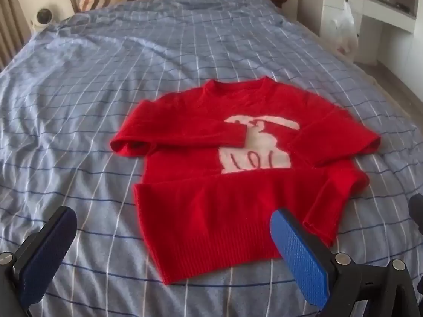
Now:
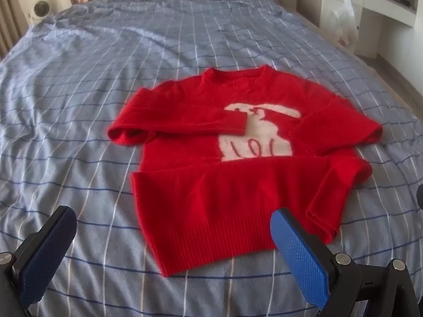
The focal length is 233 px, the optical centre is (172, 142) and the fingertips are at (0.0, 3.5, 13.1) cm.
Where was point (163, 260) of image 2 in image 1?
[164, 269]
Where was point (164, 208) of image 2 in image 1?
[165, 218]
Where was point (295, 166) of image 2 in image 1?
[293, 177]
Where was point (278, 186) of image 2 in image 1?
[276, 198]
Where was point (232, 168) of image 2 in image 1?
[231, 180]
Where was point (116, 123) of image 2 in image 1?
[119, 135]
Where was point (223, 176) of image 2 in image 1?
[223, 188]
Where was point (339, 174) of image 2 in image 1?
[336, 185]
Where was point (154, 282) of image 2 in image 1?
[156, 290]
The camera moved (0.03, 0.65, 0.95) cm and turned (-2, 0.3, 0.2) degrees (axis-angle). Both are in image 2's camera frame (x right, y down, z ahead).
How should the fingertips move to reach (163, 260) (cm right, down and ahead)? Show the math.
Match in image 1: (164, 269)
Lens distortion: too large to triangulate
Depth ~ 22.8 cm
Right of the camera ~ -1.0 cm
Down from the camera ~ 12.8 cm
Offset = (right, down, depth) - fingertips = (-1.0, 12.8, 22.8) - (0.0, 3.5, 13.1) = (-1.0, 9.3, 9.7) cm
Would the fingertips close on that exact spot? no
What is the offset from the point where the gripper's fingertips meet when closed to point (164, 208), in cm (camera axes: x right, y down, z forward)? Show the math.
Match in image 1: (165, 218)
Lens distortion: small
Without the rotation = (165, 218) rotated by (2, -0.3, -0.2) degrees = (164, 209)
Shift in y = 209 - 208 = 1 px, too small to triangulate
Depth ~ 26.7 cm
Right of the camera ~ -1.0 cm
Down from the camera ~ 7.8 cm
Offset = (right, down, depth) - fingertips = (-1.0, 7.8, 26.7) - (0.0, 3.5, 13.1) = (-1.0, 4.3, 13.6) cm
Would the fingertips close on that exact spot? no
